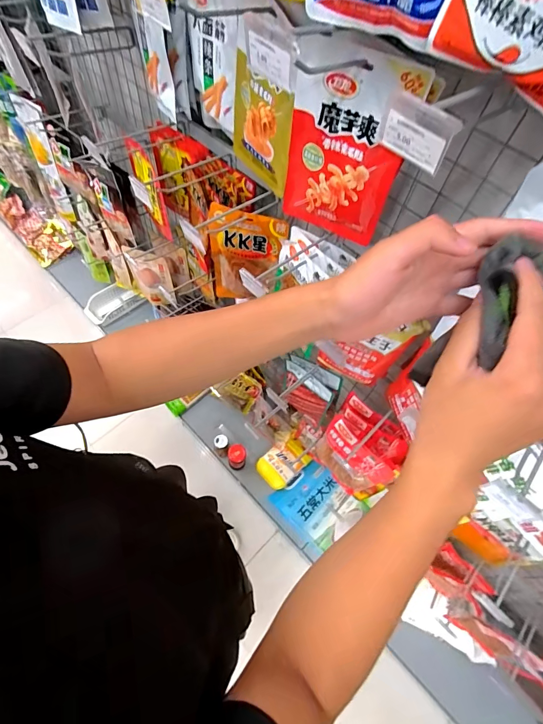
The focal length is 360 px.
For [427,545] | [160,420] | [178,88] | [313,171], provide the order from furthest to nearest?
[160,420] > [178,88] > [313,171] > [427,545]

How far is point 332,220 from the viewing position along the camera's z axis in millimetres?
637

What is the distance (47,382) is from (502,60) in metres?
0.44

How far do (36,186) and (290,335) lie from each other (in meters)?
2.00

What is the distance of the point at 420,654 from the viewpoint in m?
1.59

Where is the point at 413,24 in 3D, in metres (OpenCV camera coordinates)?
(0.128, -0.306, 0.327)

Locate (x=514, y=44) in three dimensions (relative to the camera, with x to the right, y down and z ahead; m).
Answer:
(0.181, -0.238, 0.270)

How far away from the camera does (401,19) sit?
1.088 ft

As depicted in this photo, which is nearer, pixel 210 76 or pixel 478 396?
pixel 478 396

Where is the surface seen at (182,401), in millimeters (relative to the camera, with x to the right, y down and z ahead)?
(-378, 169, 1538)

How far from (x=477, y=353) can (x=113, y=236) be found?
4.086 ft

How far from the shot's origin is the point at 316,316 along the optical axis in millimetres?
291

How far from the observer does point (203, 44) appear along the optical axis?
0.64 metres

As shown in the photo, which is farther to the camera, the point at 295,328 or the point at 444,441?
the point at 295,328

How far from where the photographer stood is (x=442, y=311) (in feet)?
1.05

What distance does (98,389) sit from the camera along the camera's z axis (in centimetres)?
33.7

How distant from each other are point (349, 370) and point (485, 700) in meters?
1.53

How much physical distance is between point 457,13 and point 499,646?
54.69 inches

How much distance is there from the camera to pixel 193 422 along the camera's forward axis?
152.8 cm

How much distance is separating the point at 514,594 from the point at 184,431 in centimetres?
131.5

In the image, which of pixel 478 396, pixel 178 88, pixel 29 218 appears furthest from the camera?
pixel 29 218

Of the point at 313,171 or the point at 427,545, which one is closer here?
the point at 427,545

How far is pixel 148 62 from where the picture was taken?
0.70m
